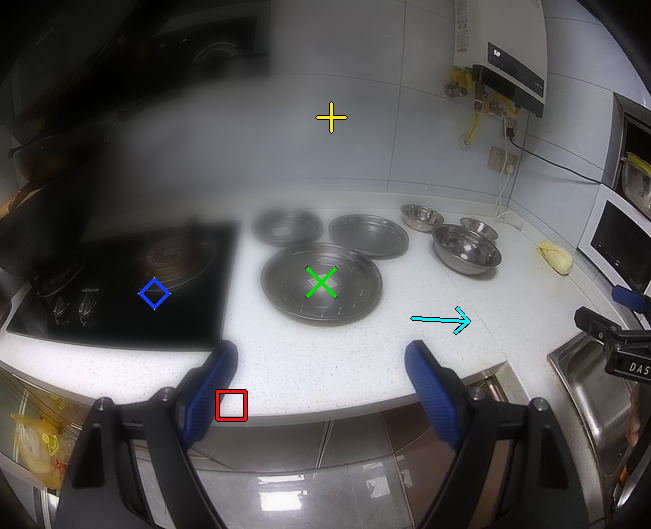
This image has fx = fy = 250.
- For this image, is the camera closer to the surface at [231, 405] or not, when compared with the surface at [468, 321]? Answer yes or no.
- Yes.
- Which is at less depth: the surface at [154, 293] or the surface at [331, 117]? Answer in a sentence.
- Checking the surface at [154, 293] against the surface at [331, 117], the one with less depth is the surface at [154, 293].
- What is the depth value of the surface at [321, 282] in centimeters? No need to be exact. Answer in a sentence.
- From where the picture was taken, the surface at [321, 282] is about 45 cm away.
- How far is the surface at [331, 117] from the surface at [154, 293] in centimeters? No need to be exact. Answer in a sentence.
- The estimated distance from the surface at [154, 293] to the surface at [331, 117] is 59 cm.
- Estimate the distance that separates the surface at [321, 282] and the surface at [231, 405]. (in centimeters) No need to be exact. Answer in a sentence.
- The surface at [231, 405] lies at a distance from the surface at [321, 282] of about 26 cm.
